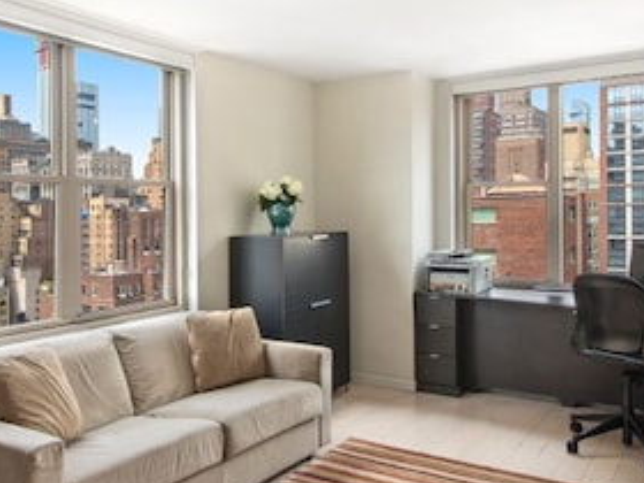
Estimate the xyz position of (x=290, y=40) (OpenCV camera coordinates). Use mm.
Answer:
(-213, -1314, 4161)

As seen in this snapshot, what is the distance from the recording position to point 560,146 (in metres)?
5.09

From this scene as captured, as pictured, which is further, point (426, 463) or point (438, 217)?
point (438, 217)

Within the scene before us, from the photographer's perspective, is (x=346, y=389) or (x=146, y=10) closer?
(x=146, y=10)

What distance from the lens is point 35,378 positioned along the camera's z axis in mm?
2710

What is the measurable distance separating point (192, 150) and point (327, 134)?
4.83 feet

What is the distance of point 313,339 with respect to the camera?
4.70 metres

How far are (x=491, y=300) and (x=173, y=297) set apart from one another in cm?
228

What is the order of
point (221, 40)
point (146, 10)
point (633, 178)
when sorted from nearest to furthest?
point (146, 10) < point (221, 40) < point (633, 178)

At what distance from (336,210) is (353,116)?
2.57 ft

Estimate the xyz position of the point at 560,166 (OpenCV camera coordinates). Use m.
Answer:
(1.81, -0.59, 5.10)

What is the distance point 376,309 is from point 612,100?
2.36m

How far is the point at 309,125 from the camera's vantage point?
17.8 feet

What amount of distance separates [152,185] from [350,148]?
180 cm

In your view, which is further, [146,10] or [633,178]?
[633,178]

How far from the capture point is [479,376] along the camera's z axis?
507 cm

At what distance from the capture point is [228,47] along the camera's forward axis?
14.0 feet

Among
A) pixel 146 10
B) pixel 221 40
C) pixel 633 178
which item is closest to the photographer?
pixel 146 10

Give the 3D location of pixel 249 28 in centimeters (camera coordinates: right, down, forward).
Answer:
(-45, -130, 387)

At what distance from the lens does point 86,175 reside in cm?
371

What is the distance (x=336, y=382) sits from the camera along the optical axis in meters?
5.00

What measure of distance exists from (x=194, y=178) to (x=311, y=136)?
57.0 inches

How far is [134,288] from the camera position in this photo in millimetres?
4083
